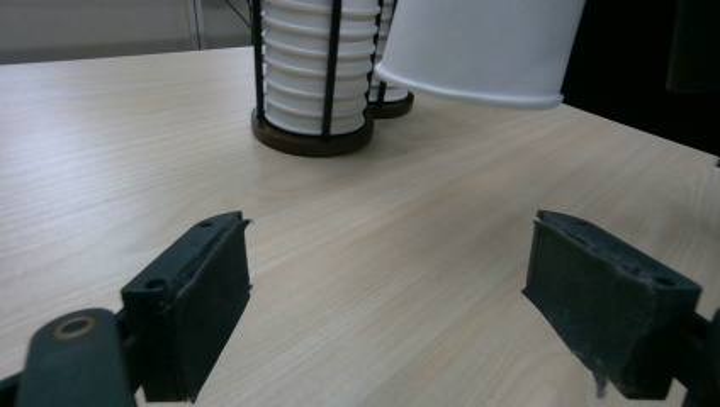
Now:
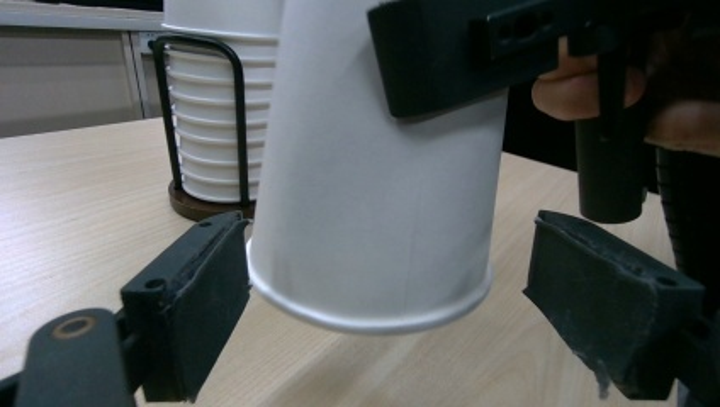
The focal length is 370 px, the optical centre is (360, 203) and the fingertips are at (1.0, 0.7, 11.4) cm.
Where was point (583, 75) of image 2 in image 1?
out of view
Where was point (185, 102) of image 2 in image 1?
[278, 29]
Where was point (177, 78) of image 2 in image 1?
[271, 3]
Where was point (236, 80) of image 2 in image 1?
[334, 8]
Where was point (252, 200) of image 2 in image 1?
[332, 135]
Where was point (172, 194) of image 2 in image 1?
[254, 122]
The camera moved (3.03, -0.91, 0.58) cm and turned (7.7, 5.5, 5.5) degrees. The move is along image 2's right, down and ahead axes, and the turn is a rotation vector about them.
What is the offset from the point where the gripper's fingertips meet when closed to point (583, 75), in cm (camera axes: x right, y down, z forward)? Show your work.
Same point in image 1: out of view, so can't triangulate
Depth ≈ 12.3 cm
Right of the camera = (x - centre x) * depth / focal length = (583 - 360) * 12.3 / 370 = 7.4 cm
Down from the camera = (y - centre y) * depth / focal length = (75 - 203) * 12.3 / 370 = -4.3 cm
Offset = (right, down, depth) - fingertips = (7.4, -4.3, 12.3) - (1.0, 0.7, 11.4) = (6.4, -5.0, 0.9) cm
Between the fingers? no
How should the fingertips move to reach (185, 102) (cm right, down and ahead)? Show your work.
Same point in image 1: (278, 29)
Lens distortion: small
Corrected for the turn = (278, 29) rotated by (-7.7, -5.5, -5.5) degrees = (231, 92)
Shift in x = 231 - 185 = 46 px
Pixels from centre = 231 - 360 = -129 px
Depth = (focal length * move right - pixels from centre * move ahead) / shift = (370 * 3.03 - (-129) * 0.58) / 46 = (1121.1 - (-74.82)) / 46 = 1195.92 / 46 = 26.0 cm
Right of the camera = (x - centre x) * depth / focal length = (185 - 360) * 26.0 / 370 = -12.3 cm
Down from the camera = (y - centre y) * depth / focal length = (102 - 203) * 26.0 / 370 = -7.1 cm
Offset = (right, down, depth) - fingertips = (-12.3, -7.1, 26.0) - (1.0, 0.7, 11.4) = (-13.3, -7.8, 14.6) cm
Between the fingers? no
